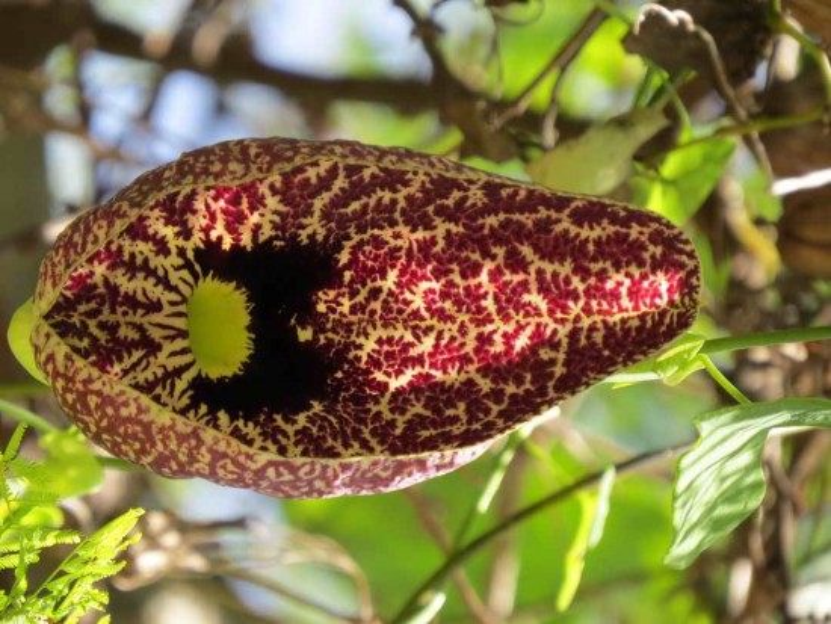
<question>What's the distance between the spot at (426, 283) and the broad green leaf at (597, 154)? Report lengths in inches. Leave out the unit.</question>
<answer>1.5</answer>
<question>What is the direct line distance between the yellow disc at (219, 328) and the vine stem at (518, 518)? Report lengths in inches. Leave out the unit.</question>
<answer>2.2</answer>
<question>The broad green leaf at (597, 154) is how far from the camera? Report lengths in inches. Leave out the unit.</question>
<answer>10.6</answer>
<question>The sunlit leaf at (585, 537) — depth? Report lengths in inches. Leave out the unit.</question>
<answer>11.4</answer>
